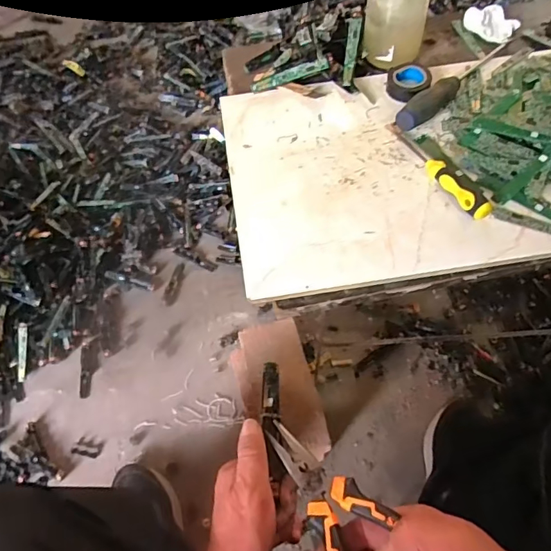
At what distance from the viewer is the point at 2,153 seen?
1109 millimetres

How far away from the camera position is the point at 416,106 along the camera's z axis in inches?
20.48

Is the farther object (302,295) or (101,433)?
(101,433)

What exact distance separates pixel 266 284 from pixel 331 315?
0.470 meters

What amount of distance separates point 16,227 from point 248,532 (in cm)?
76.3

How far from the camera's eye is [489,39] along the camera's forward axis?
623 millimetres

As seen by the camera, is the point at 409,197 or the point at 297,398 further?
the point at 297,398

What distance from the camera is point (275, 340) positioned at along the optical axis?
2.606 ft

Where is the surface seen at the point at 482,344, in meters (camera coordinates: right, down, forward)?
(0.363, 0.121, 0.848)

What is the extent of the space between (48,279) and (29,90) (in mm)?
552

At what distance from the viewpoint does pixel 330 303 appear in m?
0.460

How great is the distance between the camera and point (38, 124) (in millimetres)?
1135

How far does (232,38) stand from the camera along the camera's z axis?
1.293m

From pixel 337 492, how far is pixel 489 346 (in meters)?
0.602

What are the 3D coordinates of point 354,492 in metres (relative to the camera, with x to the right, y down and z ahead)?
(0.055, 0.152, 0.340)

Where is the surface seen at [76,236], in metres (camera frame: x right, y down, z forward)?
(-0.392, -0.078, 0.951)

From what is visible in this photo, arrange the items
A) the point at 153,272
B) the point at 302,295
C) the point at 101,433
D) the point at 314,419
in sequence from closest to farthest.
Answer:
the point at 302,295, the point at 314,419, the point at 101,433, the point at 153,272

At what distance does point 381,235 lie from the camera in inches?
18.59

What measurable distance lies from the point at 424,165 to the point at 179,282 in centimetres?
56.9

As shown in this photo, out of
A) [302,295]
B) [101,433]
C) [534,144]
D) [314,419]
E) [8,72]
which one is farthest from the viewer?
[8,72]

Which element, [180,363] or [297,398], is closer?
[297,398]

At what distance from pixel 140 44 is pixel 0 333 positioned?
32.97 inches

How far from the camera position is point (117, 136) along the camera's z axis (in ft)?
3.633
